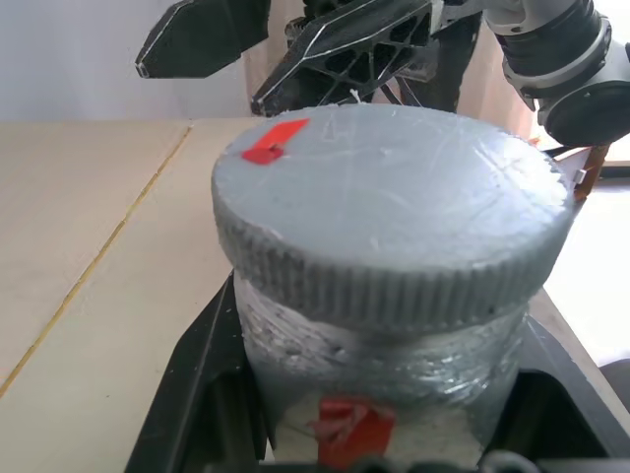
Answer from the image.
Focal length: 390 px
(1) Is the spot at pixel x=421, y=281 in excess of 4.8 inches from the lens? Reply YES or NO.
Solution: NO.
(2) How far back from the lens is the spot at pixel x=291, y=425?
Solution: Roughly 2.4 inches.
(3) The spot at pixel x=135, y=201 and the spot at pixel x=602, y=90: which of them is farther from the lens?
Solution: The spot at pixel x=135, y=201.
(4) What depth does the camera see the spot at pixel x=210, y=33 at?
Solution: Roughly 5.4 inches.
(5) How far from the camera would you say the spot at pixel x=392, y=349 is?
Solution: Roughly 2.2 inches.
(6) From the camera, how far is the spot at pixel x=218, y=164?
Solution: Roughly 2.4 inches.
